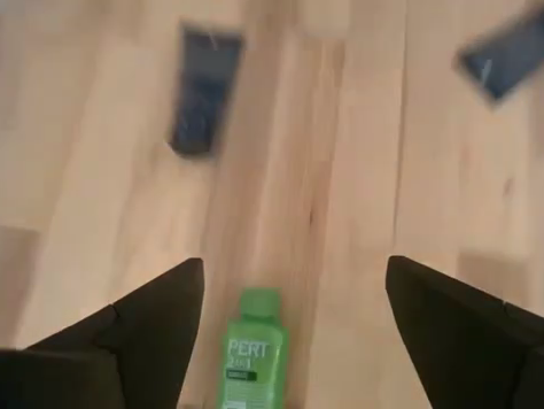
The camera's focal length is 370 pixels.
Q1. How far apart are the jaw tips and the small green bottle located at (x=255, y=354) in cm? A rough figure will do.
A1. about 11 centimetres

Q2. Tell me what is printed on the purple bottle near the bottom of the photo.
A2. the bottle is green, not purple; it says PERT

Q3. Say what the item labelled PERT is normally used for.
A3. washing hair

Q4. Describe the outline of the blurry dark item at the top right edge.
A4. roughly rectangular

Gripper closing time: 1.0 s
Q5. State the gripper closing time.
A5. 1.0 s

